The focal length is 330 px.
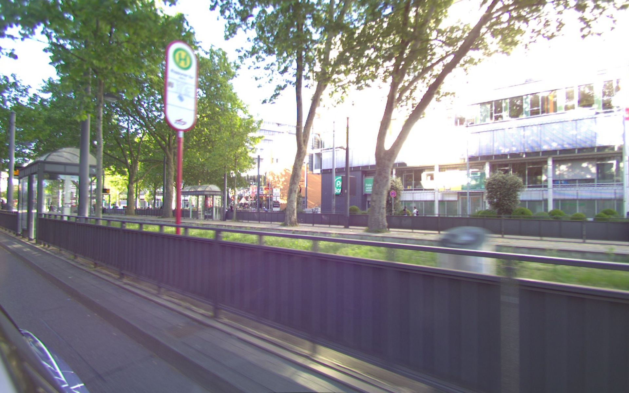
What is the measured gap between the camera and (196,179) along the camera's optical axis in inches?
2293

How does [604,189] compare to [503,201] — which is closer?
[503,201]

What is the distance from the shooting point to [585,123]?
29.9m

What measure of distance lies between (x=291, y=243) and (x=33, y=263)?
744cm

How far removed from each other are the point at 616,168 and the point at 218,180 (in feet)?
179

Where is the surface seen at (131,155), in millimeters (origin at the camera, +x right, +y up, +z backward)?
(-20800, 4543, -38095)

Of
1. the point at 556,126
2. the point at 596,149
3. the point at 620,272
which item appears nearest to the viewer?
the point at 620,272

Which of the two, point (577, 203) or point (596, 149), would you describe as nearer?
point (596, 149)

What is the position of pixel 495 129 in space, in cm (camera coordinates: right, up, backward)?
(1973, 680, -3467)

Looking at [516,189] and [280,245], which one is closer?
[280,245]

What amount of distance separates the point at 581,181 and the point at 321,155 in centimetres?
3087

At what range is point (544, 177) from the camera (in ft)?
109

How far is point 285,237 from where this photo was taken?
15.4m

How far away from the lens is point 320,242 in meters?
13.6

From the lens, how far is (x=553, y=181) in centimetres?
3190

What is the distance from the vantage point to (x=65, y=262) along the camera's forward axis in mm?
7066

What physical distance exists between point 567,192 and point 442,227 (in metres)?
24.2

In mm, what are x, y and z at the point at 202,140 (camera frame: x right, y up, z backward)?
(-10882, 5473, -33375)

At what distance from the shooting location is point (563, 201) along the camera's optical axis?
106ft

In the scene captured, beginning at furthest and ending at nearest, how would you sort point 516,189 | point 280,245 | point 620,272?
point 516,189, point 280,245, point 620,272

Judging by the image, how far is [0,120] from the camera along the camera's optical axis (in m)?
24.3

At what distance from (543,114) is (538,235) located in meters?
24.4

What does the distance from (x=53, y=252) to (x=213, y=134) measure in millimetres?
23916
